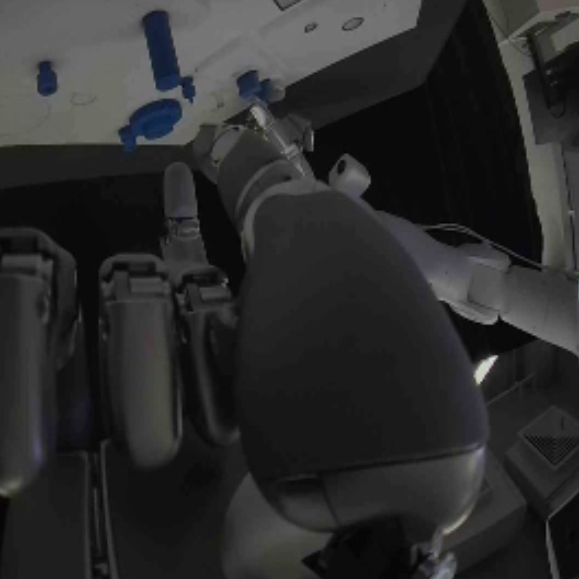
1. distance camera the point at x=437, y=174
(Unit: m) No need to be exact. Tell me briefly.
In this image, the depth of the point at x=437, y=174 is roughly 1.16m.
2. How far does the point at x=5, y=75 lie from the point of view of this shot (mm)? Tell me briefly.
The distance from the camera to the point at x=5, y=75 is 108mm.
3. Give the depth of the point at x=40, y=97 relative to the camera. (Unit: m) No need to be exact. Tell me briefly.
The point at x=40, y=97 has a depth from the camera of 0.16m.
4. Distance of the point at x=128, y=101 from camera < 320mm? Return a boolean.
true
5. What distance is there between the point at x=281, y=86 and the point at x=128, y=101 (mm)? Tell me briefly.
A straight line from the point at x=281, y=86 to the point at x=128, y=101 would be 209mm long.
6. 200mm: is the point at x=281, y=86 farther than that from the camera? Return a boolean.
true
